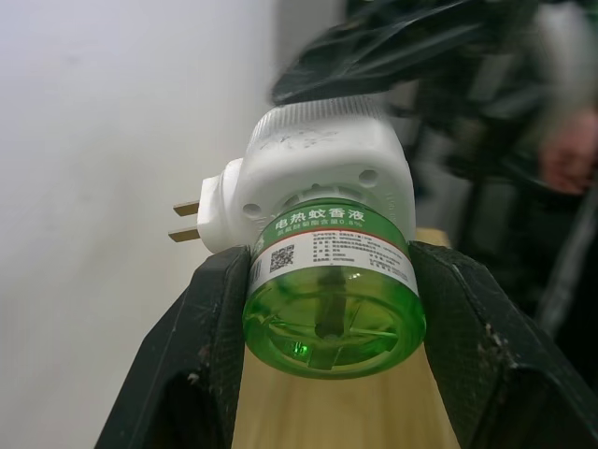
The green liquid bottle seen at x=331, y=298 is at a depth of 0.074 m.
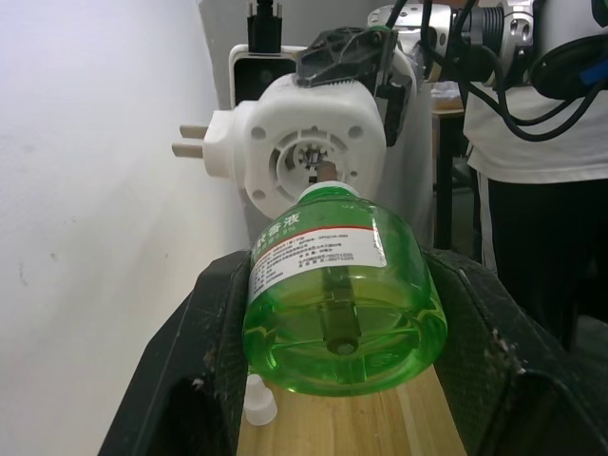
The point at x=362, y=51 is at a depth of 0.161 m.
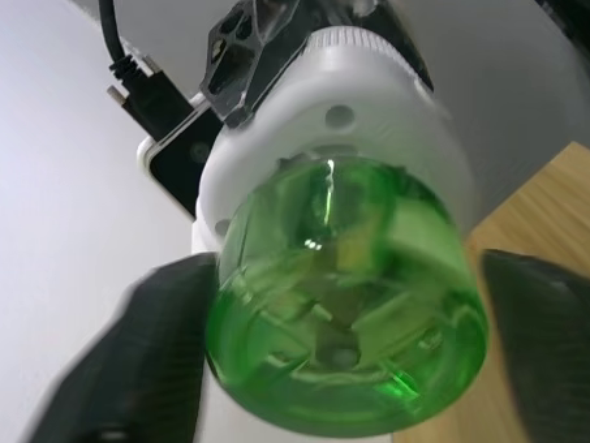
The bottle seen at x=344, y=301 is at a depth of 0.083 m.
